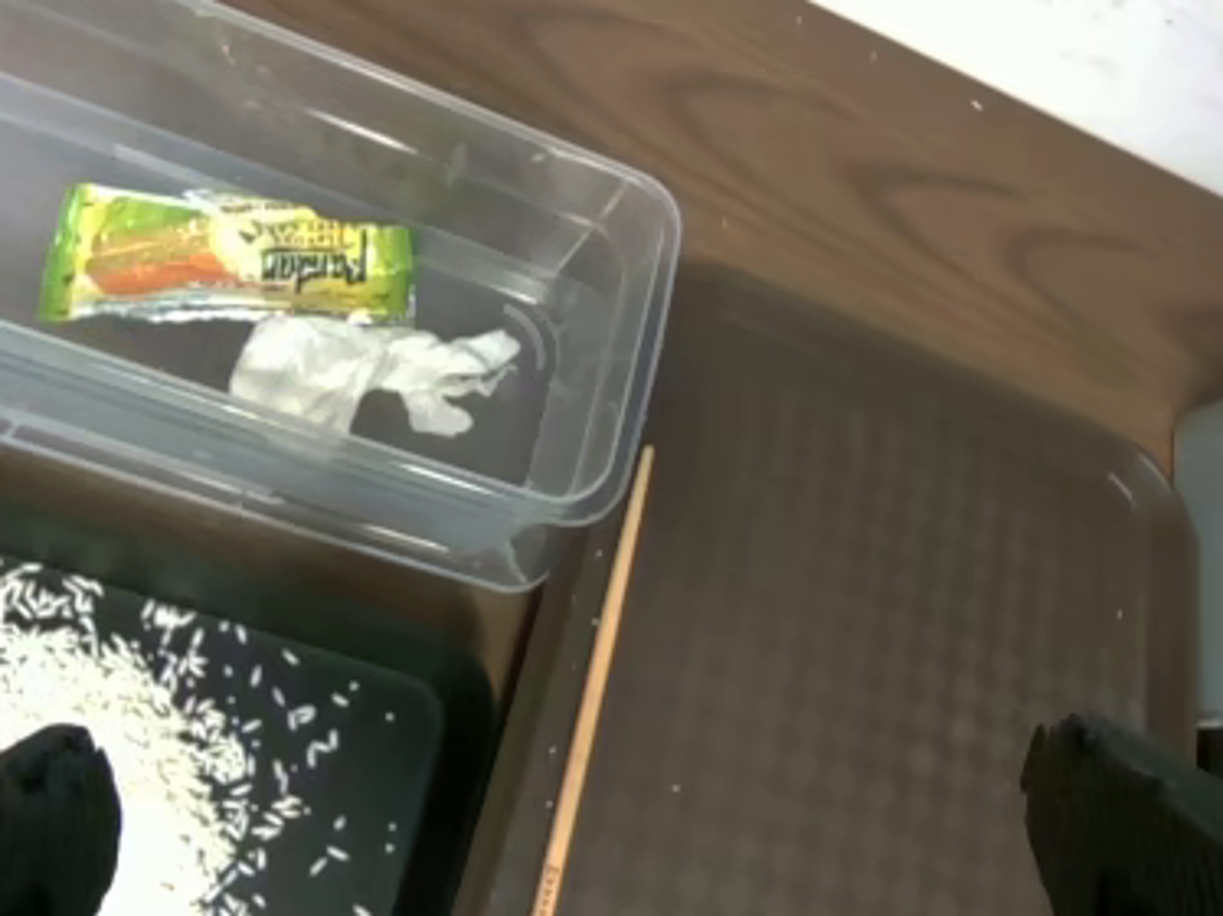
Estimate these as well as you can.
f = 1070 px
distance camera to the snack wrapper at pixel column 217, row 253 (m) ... 0.41
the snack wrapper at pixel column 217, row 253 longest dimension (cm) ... 13
